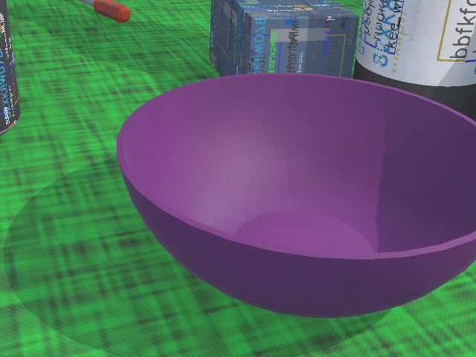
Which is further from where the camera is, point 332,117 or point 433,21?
point 433,21

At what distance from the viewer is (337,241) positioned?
307 mm

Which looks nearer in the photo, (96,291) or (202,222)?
(96,291)

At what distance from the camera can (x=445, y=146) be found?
31.1 centimetres

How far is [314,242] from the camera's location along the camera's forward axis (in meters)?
0.30

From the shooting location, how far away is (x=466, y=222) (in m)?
0.28

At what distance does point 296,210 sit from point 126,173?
0.380 feet

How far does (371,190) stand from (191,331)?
0.13 m

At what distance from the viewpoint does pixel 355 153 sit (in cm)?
34.1

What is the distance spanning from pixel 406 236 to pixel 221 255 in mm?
124

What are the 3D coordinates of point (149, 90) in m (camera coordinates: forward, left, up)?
(0.473, 0.066, 0.065)

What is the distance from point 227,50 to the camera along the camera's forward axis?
0.47 metres

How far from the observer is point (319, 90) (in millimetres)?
344

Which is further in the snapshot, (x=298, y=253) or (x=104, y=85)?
(x=104, y=85)

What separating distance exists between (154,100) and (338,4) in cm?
20.0

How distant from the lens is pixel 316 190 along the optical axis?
0.34 m

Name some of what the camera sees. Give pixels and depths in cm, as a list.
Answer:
- bowl (306, 190): 33.9 cm

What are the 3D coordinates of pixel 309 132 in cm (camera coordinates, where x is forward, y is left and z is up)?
(34.7, -3.9, 2.5)
